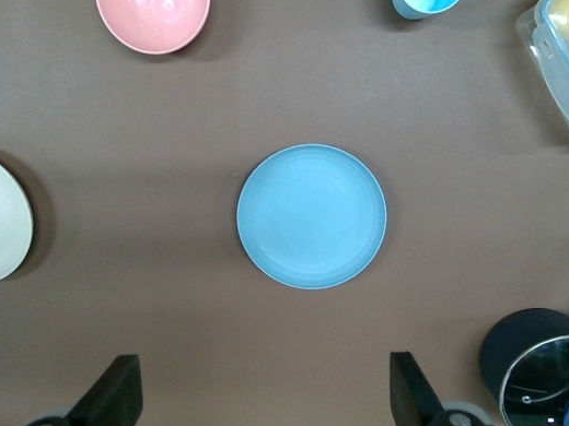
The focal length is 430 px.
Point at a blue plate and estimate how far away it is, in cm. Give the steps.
Pixel: (312, 209)
Opposite edges: (237, 216), (385, 216)
Span in the image = 385 - 237 = 148 px
Physical span ≈ 19.9 cm
Depth = focal length · physical span / span in the image = 430 · 19.9 / 148 = 57.8 cm
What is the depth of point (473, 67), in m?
0.537
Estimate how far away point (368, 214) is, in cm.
57.5
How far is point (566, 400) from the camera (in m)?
0.565
